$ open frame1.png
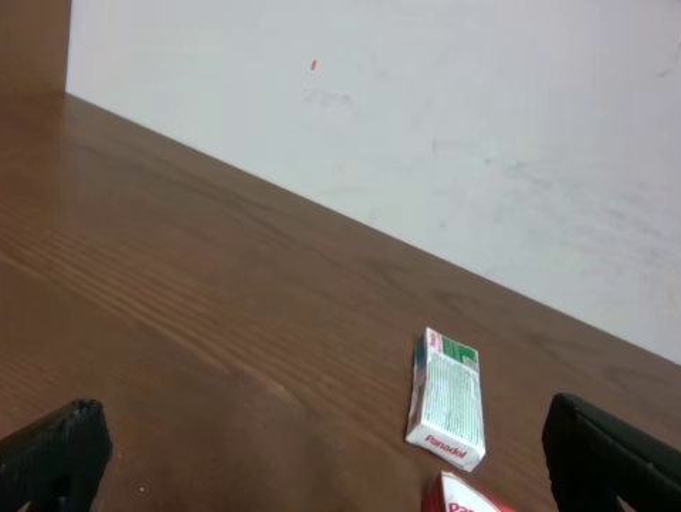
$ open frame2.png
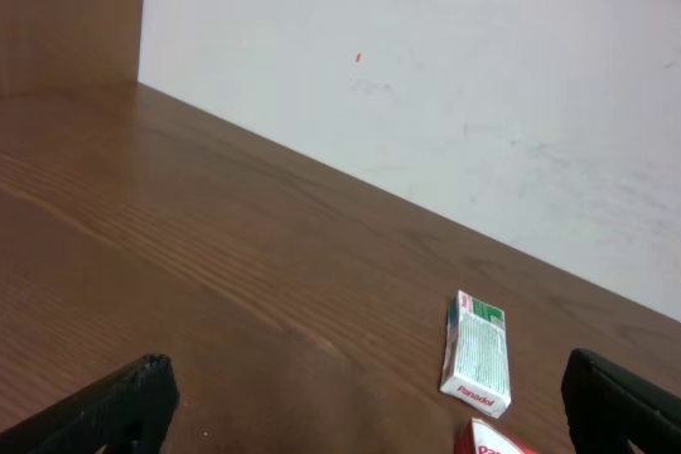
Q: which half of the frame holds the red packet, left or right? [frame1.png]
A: right
